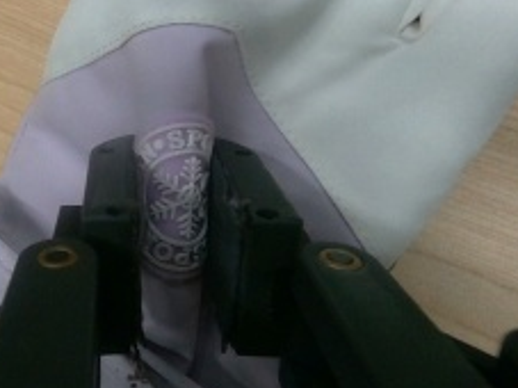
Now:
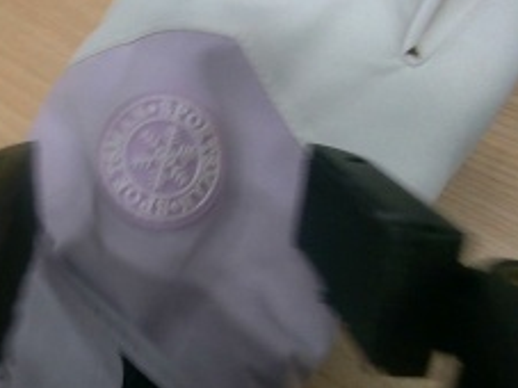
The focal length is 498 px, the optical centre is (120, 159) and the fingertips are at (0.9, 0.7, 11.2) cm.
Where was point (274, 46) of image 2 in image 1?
[275, 32]
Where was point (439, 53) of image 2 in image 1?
[441, 20]
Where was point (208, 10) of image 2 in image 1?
out of view
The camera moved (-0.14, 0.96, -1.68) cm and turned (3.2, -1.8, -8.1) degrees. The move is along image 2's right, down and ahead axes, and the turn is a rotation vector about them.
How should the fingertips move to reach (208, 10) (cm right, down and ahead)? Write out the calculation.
In image 1: out of view, so can't triangulate
Depth by eye ≈ 12.1 cm
Right of the camera = (x − centre x) × depth / focal length = (208 − 120) × 12.1 / 498 = 2.1 cm
Down from the camera = (y − centre y) × depth / focal length = (10 − 159) × 12.1 / 498 = -3.6 cm
Offset = (right, down, depth) − fingertips = (2.1, -3.6, 12.1) − (0.9, 0.7, 11.2) = (1.2, -4.3, 0.9) cm
Between the fingers? no
